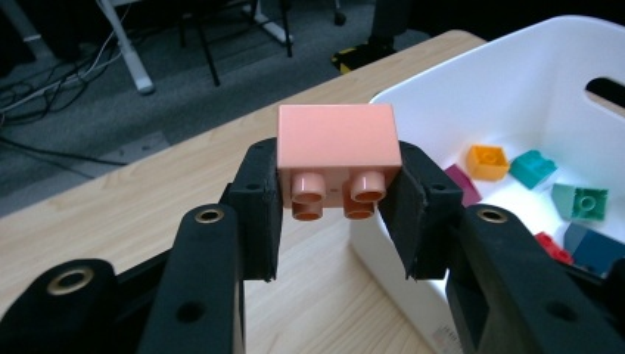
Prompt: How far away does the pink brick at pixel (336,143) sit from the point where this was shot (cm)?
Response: It's roughly 9.1 cm from the lens.

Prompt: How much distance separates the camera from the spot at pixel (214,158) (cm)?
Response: Maybe 36.5 cm.

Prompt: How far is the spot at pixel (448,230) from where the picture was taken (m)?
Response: 0.080 m from the camera.

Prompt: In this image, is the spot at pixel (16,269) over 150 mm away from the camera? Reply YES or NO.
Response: YES

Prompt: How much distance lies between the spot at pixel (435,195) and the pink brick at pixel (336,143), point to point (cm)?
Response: Approximately 3.0 cm.

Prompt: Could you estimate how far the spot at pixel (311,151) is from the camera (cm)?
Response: The depth is 9.0 cm.

